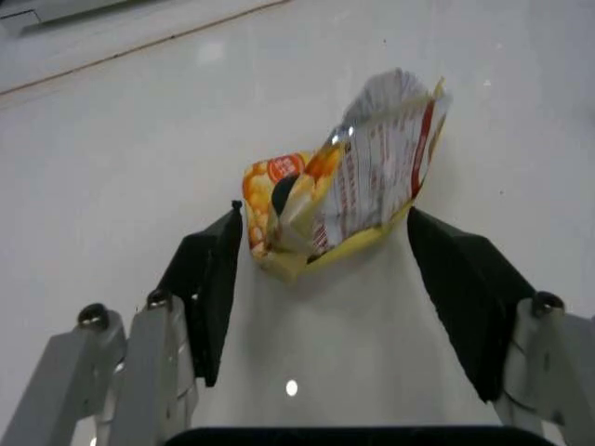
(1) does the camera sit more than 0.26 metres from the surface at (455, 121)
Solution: No.
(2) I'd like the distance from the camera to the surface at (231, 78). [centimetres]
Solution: 22.5 centimetres from the camera.
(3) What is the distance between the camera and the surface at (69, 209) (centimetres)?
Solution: Roughly 18.1 centimetres.
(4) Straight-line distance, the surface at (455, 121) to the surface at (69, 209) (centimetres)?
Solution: 23.5 centimetres
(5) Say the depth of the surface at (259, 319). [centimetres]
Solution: Looks like 13.5 centimetres.
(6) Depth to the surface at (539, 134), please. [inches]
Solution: The surface at (539, 134) sits about 6.5 inches away.
